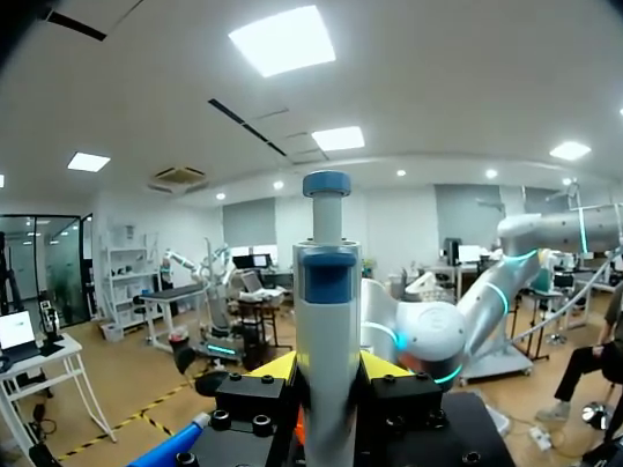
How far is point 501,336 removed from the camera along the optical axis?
5.570 ft

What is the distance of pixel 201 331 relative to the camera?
2.866 meters

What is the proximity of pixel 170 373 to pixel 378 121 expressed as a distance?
3628 millimetres

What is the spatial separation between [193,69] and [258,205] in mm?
4698

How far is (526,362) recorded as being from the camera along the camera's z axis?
1.357m

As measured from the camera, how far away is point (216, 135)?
263.0cm

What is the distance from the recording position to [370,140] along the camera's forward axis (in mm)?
3113

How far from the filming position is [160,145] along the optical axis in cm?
249.1

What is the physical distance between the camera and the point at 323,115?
2444 millimetres

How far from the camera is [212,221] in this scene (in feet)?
20.172

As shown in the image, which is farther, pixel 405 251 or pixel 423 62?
pixel 405 251

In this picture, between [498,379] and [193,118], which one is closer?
[498,379]

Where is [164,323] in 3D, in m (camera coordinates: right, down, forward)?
(-2.748, 1.558, 3.734)

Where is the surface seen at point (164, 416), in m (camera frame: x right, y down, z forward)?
(-1.206, 1.383, 1.268)

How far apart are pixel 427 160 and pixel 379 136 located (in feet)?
3.343

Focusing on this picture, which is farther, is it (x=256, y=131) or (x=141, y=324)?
(x=141, y=324)

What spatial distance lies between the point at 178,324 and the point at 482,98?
17.987ft
